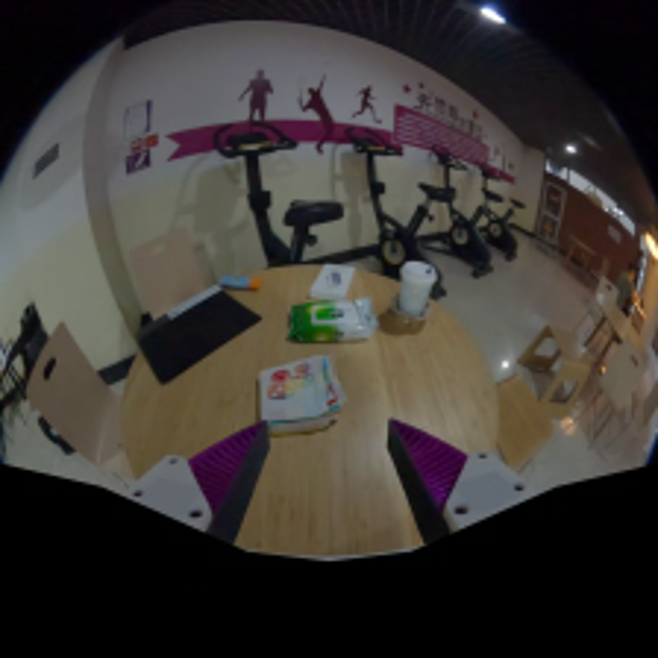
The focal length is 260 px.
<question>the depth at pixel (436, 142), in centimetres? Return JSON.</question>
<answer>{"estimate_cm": 241.3}</answer>
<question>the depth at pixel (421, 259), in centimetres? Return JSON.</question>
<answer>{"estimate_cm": 197.5}</answer>
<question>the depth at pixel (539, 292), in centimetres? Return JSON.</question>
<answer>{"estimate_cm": 271.8}</answer>
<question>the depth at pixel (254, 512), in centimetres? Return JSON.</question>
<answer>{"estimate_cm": 31.0}</answer>
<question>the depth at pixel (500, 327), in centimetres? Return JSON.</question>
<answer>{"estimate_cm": 211.4}</answer>
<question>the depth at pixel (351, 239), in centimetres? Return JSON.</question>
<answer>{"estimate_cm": 265.2}</answer>
